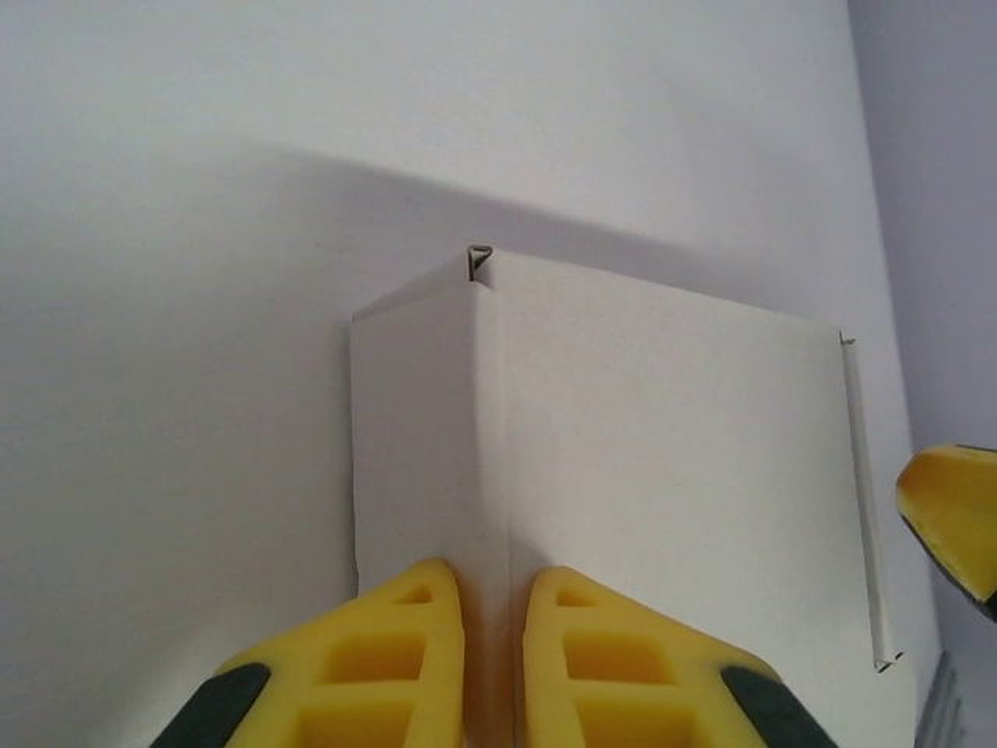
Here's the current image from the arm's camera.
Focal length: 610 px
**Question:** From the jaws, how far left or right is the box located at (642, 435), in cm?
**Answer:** About 2.6cm to the right.

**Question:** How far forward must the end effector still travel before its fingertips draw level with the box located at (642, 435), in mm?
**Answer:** Around 32mm forward.

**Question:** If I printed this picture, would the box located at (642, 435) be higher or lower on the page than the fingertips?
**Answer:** In the picture, the box located at (642, 435) appears higher than the fingertips.

